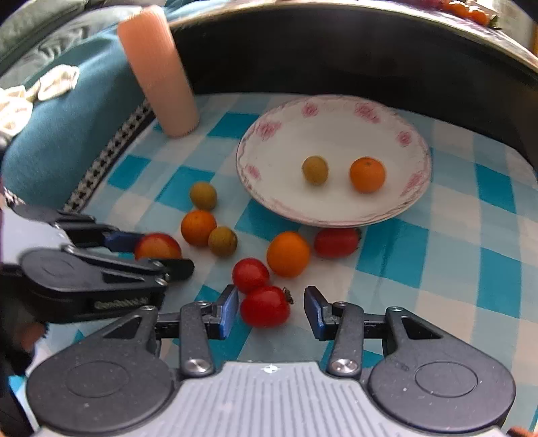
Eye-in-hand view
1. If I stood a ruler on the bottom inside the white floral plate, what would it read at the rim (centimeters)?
~3 cm.
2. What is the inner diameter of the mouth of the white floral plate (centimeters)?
~18 cm.
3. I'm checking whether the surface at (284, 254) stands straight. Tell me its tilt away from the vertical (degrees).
~63 degrees.
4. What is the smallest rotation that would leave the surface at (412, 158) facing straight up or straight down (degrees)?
~48 degrees.
